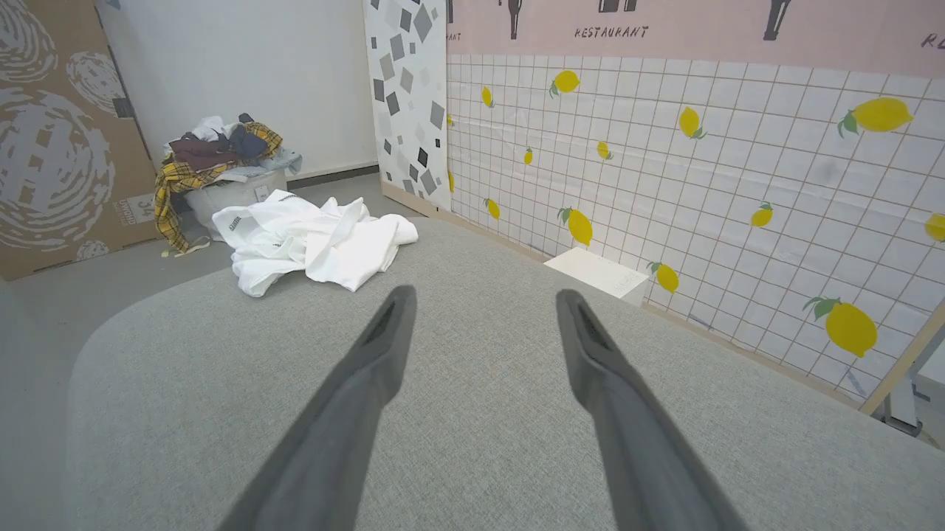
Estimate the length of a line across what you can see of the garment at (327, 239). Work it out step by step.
Actual span ≈ 25.5 cm
Endpoints: (230, 245), (417, 234)
Apparent span = √((417 - 230)² + (245 - 234)²) = 187 px
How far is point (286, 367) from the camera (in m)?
0.326
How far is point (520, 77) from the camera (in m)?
1.007
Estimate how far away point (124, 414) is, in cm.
29.2
